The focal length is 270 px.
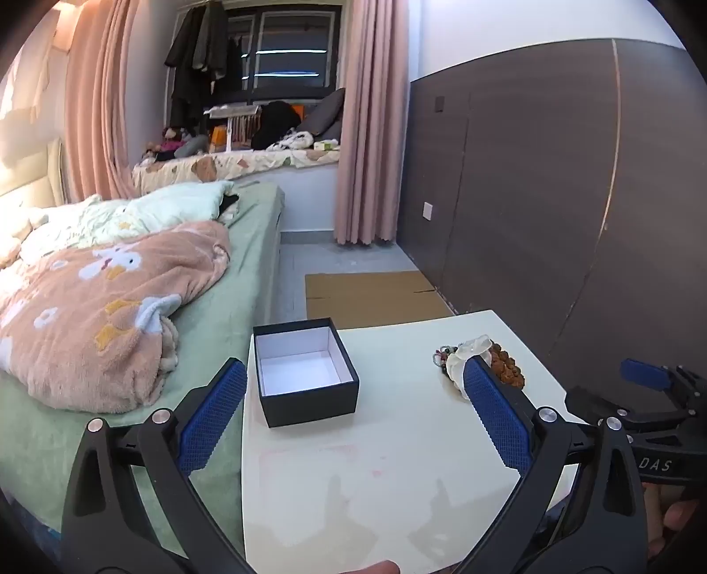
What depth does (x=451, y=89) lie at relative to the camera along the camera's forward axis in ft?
3.453

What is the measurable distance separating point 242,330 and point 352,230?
4.664ft

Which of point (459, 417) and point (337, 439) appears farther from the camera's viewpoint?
point (459, 417)

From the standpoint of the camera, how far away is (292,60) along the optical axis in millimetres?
1958

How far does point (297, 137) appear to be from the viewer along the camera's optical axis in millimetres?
1728

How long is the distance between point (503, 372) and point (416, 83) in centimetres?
179.8

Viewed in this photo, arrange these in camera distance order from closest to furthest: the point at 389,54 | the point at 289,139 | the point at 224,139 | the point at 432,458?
the point at 432,458, the point at 389,54, the point at 224,139, the point at 289,139

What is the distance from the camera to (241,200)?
1.152 m

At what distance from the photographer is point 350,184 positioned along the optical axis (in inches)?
63.24

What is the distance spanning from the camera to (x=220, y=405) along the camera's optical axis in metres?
0.081

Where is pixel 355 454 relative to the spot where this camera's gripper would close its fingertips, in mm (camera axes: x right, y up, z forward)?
(2, -147, 118)

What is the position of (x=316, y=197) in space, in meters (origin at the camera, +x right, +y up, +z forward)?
(-0.253, 0.579, 1.764)

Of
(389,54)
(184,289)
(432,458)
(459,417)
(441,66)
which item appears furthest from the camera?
(389,54)

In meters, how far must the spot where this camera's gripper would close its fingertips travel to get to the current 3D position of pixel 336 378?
0.230

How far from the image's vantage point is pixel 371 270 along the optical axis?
5.271ft

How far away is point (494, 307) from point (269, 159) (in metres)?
1.538

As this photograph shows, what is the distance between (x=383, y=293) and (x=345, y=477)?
1.186 meters

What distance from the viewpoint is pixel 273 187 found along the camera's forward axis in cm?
144.9

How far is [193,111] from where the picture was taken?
5.140ft

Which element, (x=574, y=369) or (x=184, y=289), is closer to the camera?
(x=184, y=289)

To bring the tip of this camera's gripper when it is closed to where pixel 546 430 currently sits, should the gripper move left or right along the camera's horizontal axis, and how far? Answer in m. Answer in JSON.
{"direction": "right", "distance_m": 0.056}

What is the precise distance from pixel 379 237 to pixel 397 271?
389mm

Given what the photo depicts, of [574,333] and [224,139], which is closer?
[574,333]

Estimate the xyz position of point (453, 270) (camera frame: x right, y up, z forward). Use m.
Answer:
(0.482, 0.061, 1.262)

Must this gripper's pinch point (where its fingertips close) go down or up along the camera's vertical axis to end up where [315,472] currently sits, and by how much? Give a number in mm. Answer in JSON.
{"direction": "down", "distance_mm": 157}

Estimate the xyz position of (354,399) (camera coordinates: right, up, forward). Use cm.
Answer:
(0.1, -13.0, 28.4)

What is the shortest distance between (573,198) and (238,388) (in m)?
0.860
